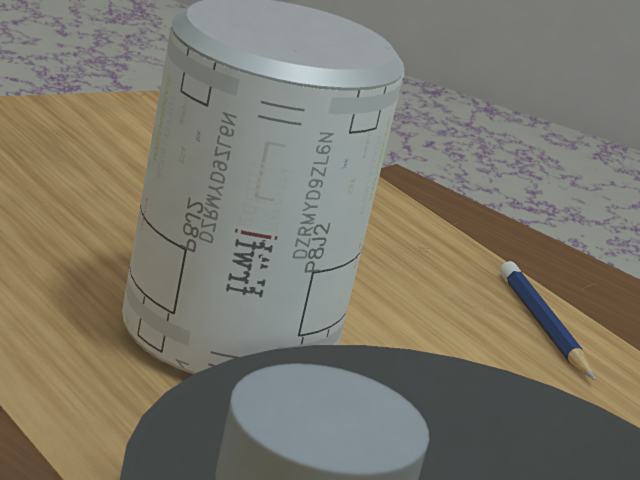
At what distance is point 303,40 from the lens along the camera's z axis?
1.510 ft

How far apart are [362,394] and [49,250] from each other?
1.084 ft

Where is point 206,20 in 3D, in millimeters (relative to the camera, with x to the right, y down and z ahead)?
(-35, -67, 458)

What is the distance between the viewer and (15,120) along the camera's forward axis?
0.65 metres

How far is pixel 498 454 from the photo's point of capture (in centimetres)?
45.7

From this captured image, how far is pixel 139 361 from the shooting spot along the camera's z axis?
484 millimetres

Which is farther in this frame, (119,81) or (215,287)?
(119,81)

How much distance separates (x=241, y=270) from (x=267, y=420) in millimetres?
242

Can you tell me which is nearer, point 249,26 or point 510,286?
point 249,26

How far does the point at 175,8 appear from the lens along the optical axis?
414.0cm

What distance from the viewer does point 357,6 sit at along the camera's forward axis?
4.00 m

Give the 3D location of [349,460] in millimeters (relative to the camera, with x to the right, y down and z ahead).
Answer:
(4, 31, 212)

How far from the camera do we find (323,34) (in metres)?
0.47

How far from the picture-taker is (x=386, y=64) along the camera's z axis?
456mm

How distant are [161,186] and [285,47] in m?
0.06

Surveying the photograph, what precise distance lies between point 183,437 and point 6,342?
0.307 ft

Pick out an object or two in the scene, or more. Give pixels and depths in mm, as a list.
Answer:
- pencil [545, 317]: 564 mm

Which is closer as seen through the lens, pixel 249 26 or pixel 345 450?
pixel 345 450
